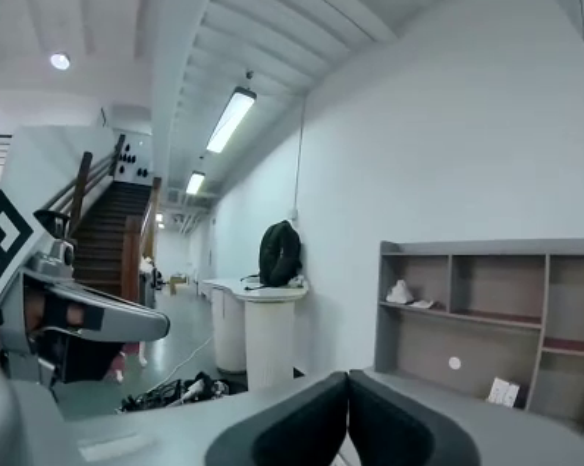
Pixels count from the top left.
distance from camera to the surface at 210,180: 4.67m
est. distance the surface at 515,158 to the surface at 210,180: 4.88m
which nearer the surface at 357,154 vs the surface at 342,112: the surface at 357,154
how much farther the surface at 223,198 is than the surface at 300,76: 2.54m
the surface at 515,158 depth value: 0.54m
estimated depth of the surface at 411,359: 0.80m
